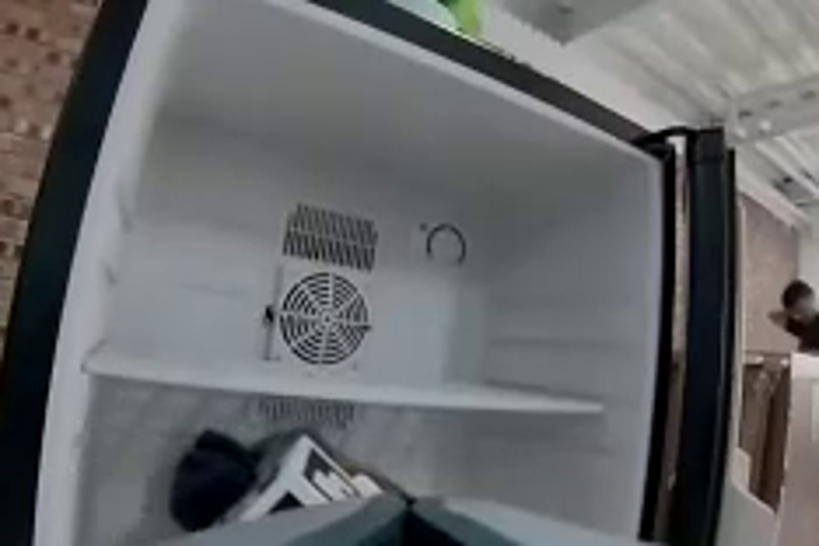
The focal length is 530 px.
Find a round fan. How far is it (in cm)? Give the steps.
Position in the image: (327, 309)
Edge pixels: (286, 300), (361, 338)
Size in pixels = √((361 - 286)² + (338 - 300)²) = 84 px
Physical size ≈ 7.5 cm
Depth = focal length · physical size / size in pixels = 530 · 7.5 / 84 = 47.3 cm
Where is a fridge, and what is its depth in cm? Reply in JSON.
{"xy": [316, 211], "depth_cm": 47.0}
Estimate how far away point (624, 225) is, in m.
0.41
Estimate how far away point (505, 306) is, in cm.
51.0
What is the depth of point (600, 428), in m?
0.39
